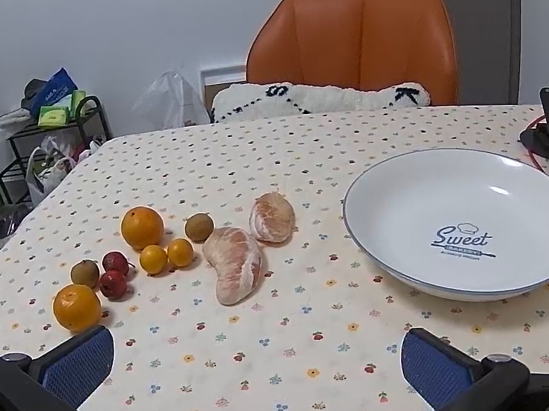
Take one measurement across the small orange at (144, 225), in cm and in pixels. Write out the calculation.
Real size ≈ 4.1 cm
Edge pixels: (122, 235), (161, 219)
Apparent size = √((161 - 122)² + (235 - 219)²) = 42 px
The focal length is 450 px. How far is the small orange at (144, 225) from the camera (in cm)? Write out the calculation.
Distance = focal length · real size / apparent size = 450 · 4.1 / 42 = 43.9 cm
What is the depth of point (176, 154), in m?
0.609
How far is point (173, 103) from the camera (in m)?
1.702
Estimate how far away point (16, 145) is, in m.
2.121
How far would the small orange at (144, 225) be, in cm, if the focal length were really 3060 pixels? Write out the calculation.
Distance = focal length · real size / apparent size = 3060 · 4.1 / 42 = 298.7 cm
